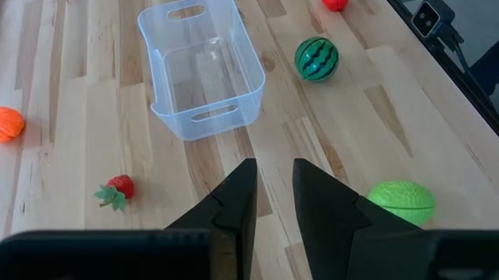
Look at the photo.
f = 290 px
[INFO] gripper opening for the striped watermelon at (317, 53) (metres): 0.059
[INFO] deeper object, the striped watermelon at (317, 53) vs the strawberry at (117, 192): striped watermelon
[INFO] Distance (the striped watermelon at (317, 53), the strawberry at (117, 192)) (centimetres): 31.0
